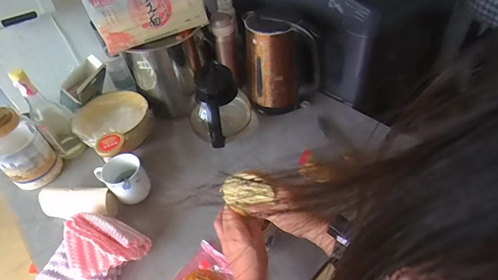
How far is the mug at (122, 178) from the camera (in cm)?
67.1
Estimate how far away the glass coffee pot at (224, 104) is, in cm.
74.4
